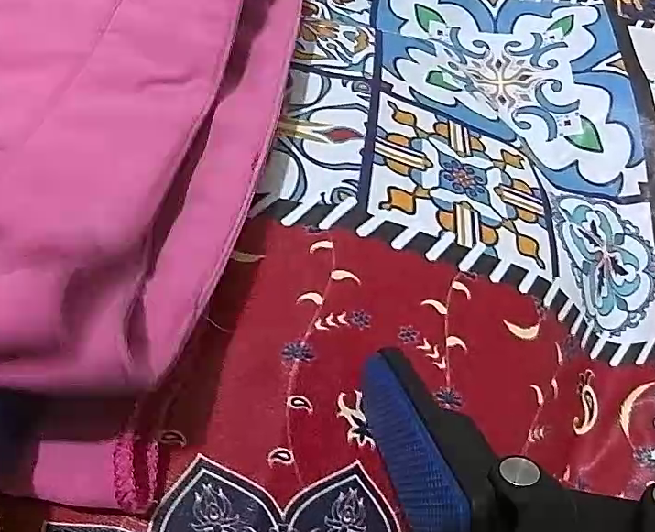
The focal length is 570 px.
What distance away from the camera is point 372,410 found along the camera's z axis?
11.3 centimetres

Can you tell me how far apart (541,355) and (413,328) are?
1.71 inches

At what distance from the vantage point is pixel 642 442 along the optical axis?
0.527 ft

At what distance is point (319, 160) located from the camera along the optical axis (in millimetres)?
169

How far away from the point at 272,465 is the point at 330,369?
0.026 meters

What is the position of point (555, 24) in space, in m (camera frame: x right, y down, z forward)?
(0.130, -0.123, 0.269)

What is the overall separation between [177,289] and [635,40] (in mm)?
254

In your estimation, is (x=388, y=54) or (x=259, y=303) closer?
(x=259, y=303)

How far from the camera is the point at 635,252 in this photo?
207mm

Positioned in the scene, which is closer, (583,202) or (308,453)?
(308,453)

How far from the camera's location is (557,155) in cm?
23.4

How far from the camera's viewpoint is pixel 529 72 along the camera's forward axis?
0.256 m

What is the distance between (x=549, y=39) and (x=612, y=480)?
212 mm

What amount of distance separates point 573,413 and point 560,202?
0.083 metres

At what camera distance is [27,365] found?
92 mm

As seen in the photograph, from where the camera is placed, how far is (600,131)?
227 mm

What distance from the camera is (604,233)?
211 mm

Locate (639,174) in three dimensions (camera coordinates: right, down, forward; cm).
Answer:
(13.8, -3.5, 21.7)

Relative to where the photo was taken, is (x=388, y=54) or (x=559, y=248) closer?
(x=559, y=248)

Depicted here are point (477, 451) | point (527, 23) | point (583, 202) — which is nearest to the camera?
point (477, 451)

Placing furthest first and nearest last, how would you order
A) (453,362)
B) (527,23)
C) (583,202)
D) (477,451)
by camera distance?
(527,23) → (583,202) → (453,362) → (477,451)

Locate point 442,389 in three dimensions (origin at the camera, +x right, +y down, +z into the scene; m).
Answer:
(0.029, 0.030, 0.134)

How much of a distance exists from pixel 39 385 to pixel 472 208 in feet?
0.439
